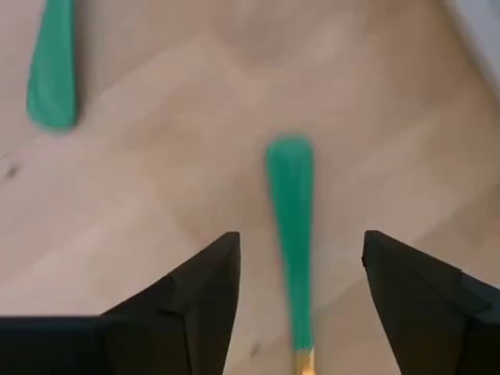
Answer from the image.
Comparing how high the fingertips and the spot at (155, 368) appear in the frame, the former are higher.
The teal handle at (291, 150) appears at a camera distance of 0.150m.
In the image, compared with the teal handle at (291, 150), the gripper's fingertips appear lower.
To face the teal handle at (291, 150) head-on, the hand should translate 0.001m left and 0.021m up.
